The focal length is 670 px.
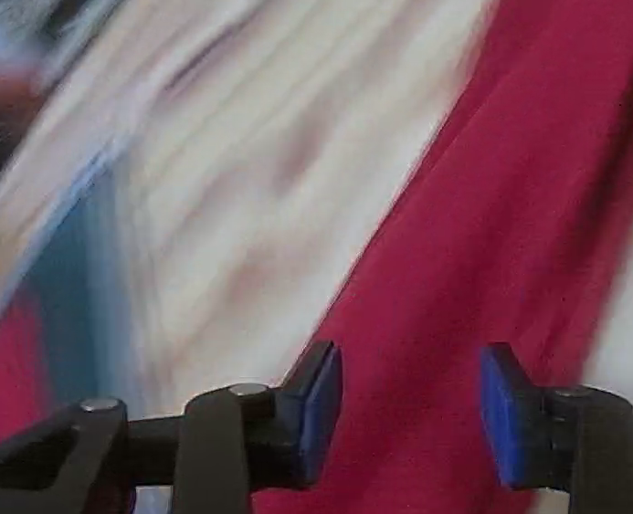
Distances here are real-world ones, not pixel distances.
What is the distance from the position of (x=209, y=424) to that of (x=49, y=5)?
77.56 inches

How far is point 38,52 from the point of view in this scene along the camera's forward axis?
1.934 metres

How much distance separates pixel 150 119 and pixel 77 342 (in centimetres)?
13.5

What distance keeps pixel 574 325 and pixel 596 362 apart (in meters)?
0.011

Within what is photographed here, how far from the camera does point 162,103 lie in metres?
0.382

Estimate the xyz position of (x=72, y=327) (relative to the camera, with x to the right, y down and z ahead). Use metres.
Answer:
(-0.131, 0.039, 0.349)

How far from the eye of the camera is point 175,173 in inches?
12.88

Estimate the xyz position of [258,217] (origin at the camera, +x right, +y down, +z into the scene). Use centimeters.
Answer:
(-2.2, -1.5, 25.8)

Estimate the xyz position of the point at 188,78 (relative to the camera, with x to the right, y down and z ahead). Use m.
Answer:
(-0.072, -0.097, 0.364)

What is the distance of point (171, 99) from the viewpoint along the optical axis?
0.372 meters

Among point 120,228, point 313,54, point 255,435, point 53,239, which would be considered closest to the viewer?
point 255,435

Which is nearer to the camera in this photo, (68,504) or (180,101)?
(68,504)

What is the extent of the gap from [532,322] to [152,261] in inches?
8.17

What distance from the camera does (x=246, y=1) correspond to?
13.92 inches

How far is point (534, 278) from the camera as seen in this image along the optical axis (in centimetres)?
14.5

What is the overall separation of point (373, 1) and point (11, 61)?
2101 mm

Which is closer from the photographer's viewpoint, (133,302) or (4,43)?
(133,302)

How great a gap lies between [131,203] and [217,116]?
0.244 feet

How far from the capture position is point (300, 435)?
92mm

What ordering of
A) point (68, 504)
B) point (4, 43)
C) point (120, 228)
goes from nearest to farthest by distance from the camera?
1. point (68, 504)
2. point (120, 228)
3. point (4, 43)

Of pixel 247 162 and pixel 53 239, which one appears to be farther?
pixel 53 239

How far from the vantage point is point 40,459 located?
7.8 centimetres

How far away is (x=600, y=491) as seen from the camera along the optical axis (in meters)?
0.067
